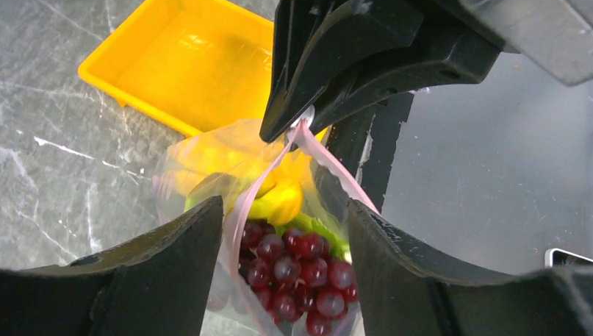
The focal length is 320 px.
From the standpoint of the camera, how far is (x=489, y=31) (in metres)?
0.098

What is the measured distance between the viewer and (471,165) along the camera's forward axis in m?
0.557

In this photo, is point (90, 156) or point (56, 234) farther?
point (90, 156)

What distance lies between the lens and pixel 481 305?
4.7 centimetres

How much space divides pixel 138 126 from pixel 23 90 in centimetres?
19.8

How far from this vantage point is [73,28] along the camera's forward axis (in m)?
0.564

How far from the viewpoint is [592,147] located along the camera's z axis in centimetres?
60.4

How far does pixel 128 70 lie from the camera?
54.0 cm

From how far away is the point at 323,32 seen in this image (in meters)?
0.112

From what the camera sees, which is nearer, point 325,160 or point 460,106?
point 325,160

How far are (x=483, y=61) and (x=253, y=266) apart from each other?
0.643ft

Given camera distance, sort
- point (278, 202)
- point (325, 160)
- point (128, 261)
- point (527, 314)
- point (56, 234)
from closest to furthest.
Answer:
point (527, 314) < point (128, 261) < point (325, 160) < point (278, 202) < point (56, 234)

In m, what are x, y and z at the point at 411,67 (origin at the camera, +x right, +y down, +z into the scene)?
(0.044, -0.039, 0.121)

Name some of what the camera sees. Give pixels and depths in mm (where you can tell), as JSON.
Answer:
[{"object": "zip-top bag", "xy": [179, 162]}, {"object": "bananas", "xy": [277, 201], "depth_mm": 258}]

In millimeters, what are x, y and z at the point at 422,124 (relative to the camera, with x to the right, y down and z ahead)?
(230, -79, 575)

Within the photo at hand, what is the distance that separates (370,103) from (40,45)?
25.34 inches

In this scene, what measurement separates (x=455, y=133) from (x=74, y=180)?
639 mm

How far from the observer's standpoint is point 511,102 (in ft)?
2.031
